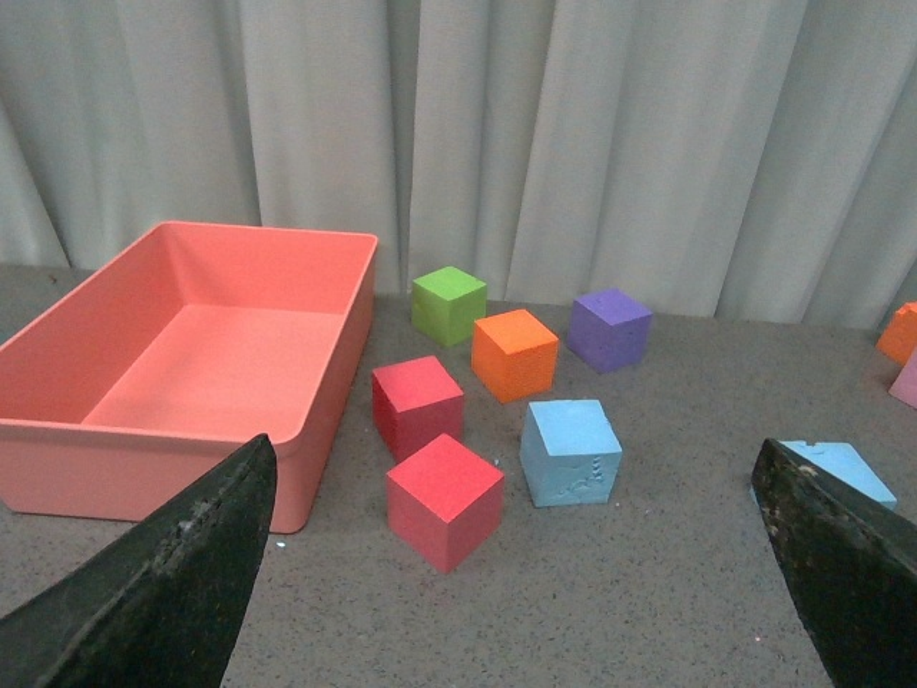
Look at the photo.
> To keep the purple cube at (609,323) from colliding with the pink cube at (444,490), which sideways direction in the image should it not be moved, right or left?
Left
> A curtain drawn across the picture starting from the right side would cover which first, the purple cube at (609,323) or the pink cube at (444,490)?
The purple cube
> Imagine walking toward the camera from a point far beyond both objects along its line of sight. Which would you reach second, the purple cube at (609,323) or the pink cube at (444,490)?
The pink cube
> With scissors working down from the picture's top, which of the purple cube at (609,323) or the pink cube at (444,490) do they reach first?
The purple cube
